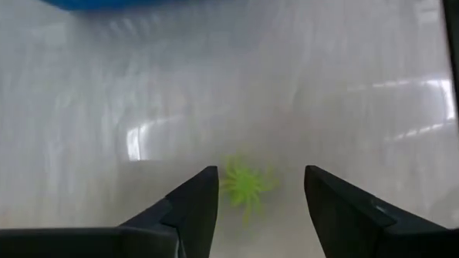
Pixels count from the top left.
The light green spider-shaped trinket at column 244, row 187 is at a depth of 115 mm.
Relative to the jaws, the side-to-side position of the light green spider-shaped trinket at column 244, row 187 is 7 mm left.
